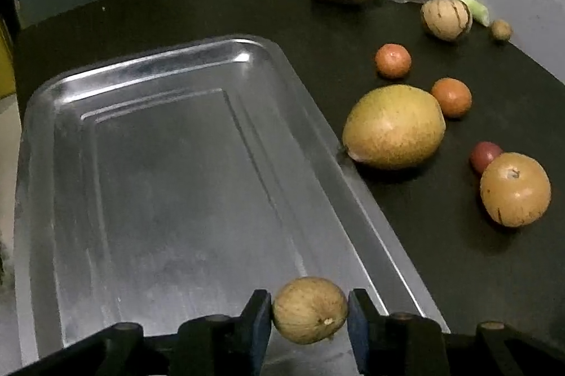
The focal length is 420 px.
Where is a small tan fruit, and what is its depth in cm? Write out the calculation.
Location: (310, 317)
Edge pixels: (308, 276), (311, 343)
Span in the image = √((311 - 308)² + (343 - 276)²) = 67 px
Physical span ≈ 2.7 cm
Depth = focal length · physical span / span in the image = 420 · 2.7 / 67 = 16.9 cm
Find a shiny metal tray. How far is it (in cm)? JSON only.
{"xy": [171, 170], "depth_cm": 25.8}
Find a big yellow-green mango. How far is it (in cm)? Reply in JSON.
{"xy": [393, 126], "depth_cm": 23.6}
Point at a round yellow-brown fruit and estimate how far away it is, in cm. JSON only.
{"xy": [514, 189], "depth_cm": 23.2}
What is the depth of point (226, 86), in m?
0.310
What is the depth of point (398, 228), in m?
0.250
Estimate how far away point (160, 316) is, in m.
0.201
